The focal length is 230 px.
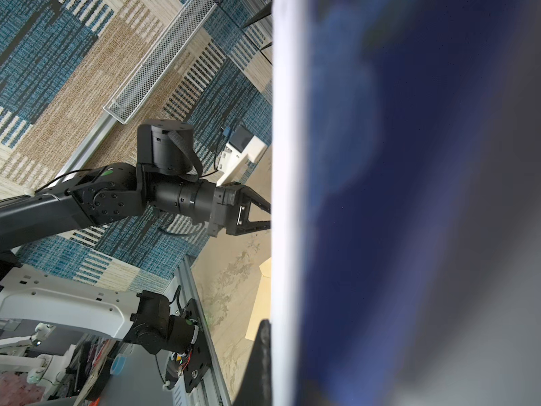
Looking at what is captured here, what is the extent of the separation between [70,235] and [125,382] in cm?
42.0

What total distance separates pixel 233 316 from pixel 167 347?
15.1 cm

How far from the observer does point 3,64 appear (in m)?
0.507

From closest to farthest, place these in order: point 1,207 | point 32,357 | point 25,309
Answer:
point 1,207 < point 25,309 < point 32,357

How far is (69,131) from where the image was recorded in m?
0.587

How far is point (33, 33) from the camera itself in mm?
515

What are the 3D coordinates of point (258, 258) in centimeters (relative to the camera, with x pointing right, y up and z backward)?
(-2.8, -11.6, -50.8)

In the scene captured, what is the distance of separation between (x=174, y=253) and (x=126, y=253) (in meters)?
0.143

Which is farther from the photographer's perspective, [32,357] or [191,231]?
[32,357]

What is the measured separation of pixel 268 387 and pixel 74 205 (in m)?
0.351

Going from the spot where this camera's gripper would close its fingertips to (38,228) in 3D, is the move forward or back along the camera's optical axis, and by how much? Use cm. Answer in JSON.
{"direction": "forward", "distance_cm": 20.4}

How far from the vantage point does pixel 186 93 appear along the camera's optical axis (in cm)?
68.9

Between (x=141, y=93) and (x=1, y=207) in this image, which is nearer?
(x=1, y=207)

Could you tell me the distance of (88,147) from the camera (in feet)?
1.961

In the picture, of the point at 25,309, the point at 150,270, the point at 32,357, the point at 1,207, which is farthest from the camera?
the point at 32,357

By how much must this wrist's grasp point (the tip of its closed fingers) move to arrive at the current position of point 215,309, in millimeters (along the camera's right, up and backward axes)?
(-128, -179, -434)

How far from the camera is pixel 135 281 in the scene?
762 mm

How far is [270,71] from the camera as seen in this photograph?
78.1 centimetres

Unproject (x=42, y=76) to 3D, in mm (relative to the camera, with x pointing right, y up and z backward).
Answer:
(-544, 281, -539)

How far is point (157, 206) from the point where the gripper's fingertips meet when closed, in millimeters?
310

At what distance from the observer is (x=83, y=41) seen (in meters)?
0.555

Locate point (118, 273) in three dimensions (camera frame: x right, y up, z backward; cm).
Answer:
(-48.9, -20.9, -73.2)

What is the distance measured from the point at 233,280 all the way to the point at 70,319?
0.291 meters

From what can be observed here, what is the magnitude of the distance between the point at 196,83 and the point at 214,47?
0.116 meters

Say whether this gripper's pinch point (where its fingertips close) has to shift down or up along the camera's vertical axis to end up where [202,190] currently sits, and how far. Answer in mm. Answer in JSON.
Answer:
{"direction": "up", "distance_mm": 67}

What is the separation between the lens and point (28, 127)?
1.809ft
